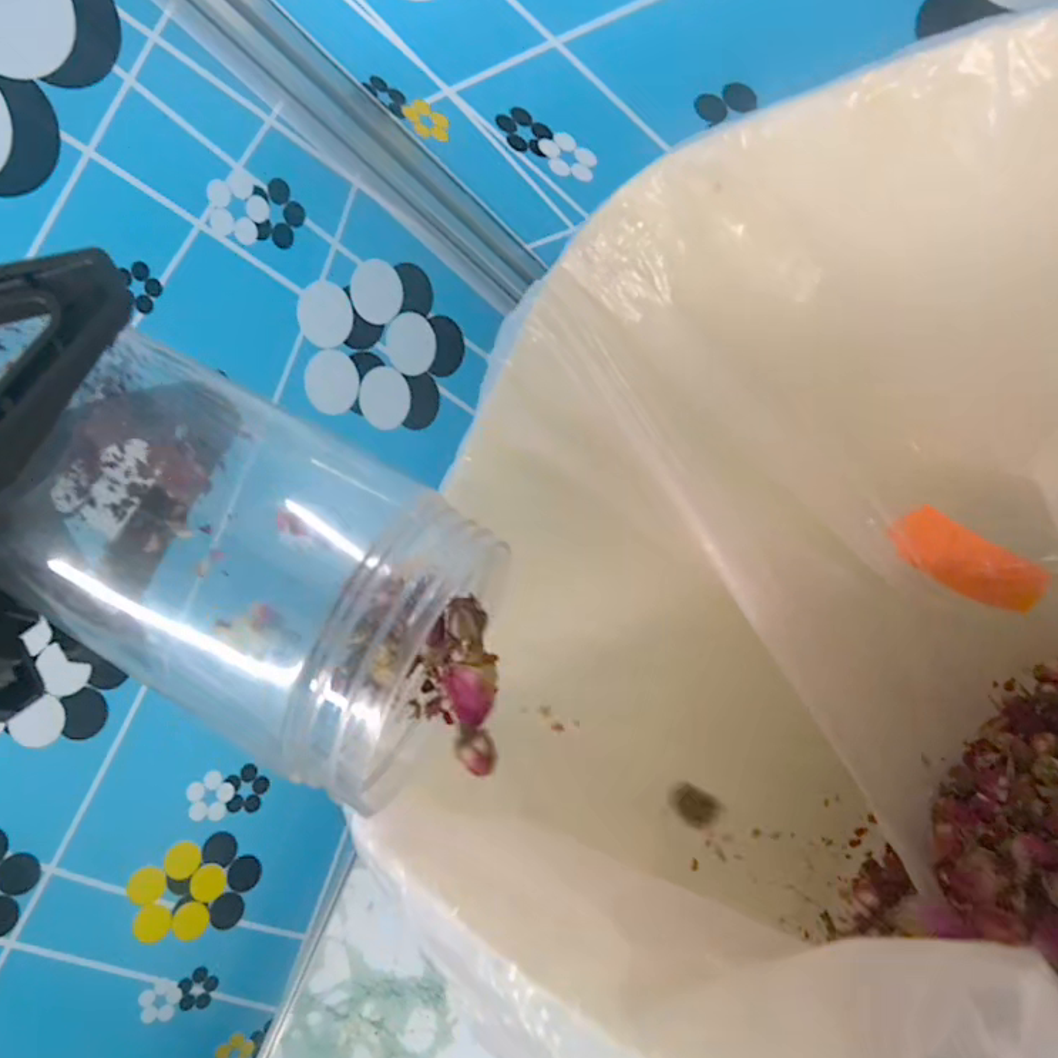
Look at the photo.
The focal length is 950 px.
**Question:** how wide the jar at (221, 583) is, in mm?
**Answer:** 63 mm.

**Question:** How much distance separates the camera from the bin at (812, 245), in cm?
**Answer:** 26.6 cm.

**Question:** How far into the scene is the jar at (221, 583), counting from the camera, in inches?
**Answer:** 7.6 in.

